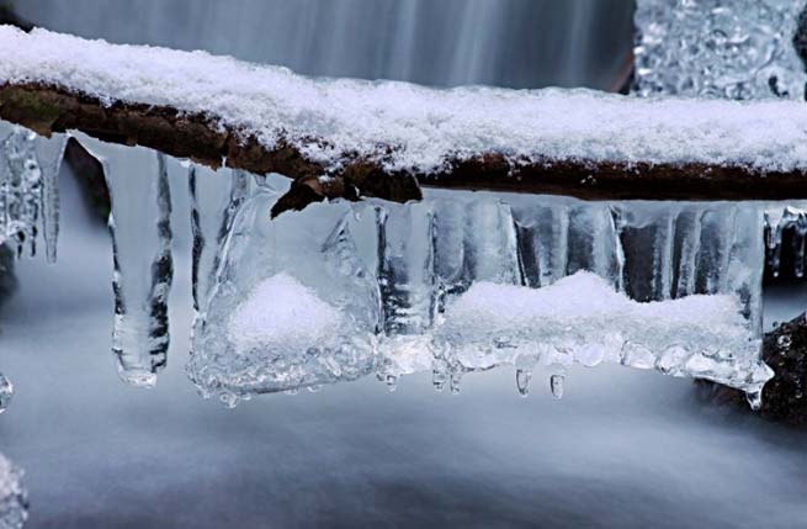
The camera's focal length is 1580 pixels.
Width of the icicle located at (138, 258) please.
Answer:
Approx. 0.05m.
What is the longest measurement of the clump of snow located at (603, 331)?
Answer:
Approx. 0.26m.
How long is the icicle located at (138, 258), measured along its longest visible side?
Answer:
Approx. 0.20m.
